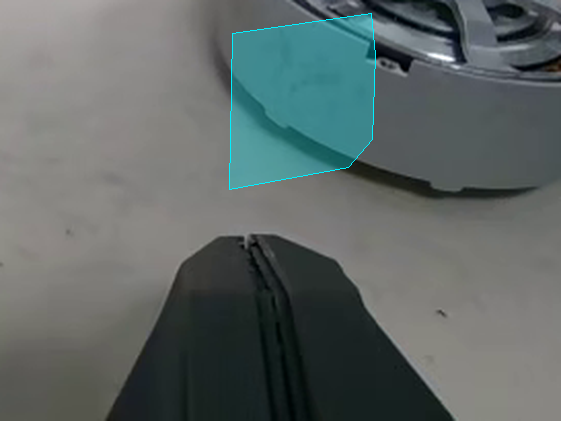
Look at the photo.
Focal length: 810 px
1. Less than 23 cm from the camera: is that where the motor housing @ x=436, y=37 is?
Yes.
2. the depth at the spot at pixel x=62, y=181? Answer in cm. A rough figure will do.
Approximately 14 cm.
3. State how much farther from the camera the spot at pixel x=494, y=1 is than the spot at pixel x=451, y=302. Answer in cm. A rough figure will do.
The gap is 3 cm.
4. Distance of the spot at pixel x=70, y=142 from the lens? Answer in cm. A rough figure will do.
Looks like 14 cm.
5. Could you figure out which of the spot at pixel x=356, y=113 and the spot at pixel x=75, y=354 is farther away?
The spot at pixel x=356, y=113 is more distant.
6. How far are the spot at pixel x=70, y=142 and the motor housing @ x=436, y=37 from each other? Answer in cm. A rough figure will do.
Close to 7 cm.
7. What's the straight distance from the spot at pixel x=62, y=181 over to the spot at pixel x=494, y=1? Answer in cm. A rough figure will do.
They're about 9 cm apart.
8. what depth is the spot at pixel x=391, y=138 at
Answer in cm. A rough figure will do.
Looks like 15 cm.
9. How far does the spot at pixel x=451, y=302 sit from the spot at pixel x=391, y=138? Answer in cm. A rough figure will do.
Just about 3 cm.
